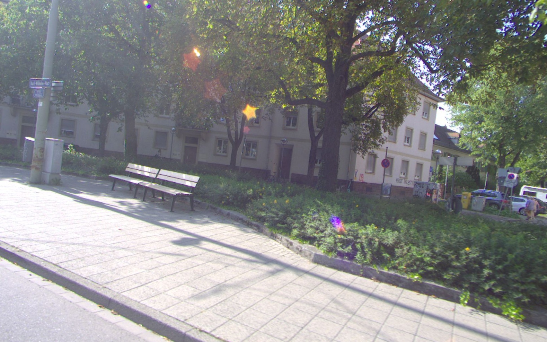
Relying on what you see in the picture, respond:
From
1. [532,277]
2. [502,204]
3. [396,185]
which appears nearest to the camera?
[532,277]

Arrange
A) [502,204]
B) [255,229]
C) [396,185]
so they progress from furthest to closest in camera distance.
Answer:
[396,185]
[502,204]
[255,229]

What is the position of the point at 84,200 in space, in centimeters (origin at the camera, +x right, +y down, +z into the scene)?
(-478, 71, 869)

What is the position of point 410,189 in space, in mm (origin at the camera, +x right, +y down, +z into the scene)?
(13481, 1786, 33441)

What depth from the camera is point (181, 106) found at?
18.3 metres

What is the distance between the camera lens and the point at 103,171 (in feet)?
43.3

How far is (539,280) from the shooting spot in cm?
380

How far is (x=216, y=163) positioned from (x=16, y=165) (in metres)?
19.9

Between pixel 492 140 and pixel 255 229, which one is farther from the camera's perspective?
pixel 492 140

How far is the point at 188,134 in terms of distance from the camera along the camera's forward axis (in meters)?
34.1

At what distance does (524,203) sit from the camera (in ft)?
95.5

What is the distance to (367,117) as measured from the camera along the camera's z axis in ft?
75.5

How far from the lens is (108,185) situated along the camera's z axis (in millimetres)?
11774

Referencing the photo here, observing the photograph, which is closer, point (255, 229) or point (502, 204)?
point (255, 229)

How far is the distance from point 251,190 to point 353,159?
66.5 ft

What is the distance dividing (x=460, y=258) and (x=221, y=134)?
30313mm

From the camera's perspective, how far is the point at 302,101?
12.9m

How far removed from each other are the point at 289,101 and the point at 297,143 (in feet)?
58.5

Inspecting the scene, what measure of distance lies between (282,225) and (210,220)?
1.83 m

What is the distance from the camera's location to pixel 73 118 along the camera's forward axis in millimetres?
33823

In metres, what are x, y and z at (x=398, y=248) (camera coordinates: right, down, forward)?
(1.82, 1.09, 4.95)

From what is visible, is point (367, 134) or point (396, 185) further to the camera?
point (396, 185)

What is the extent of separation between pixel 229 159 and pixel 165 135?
23.5ft
